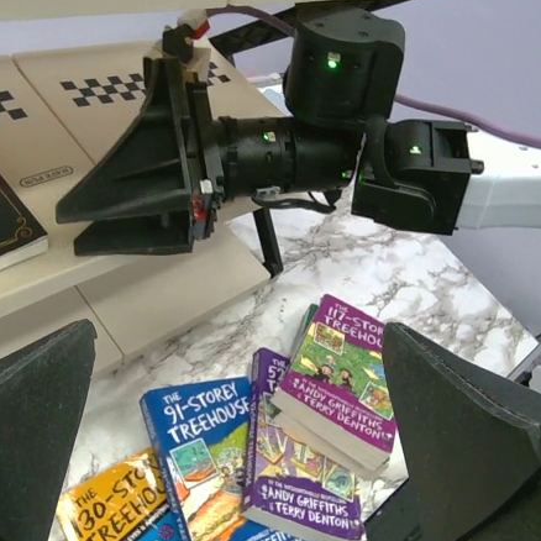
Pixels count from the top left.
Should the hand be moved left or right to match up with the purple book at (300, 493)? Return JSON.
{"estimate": "right"}
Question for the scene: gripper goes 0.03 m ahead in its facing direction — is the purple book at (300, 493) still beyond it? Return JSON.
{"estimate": true}
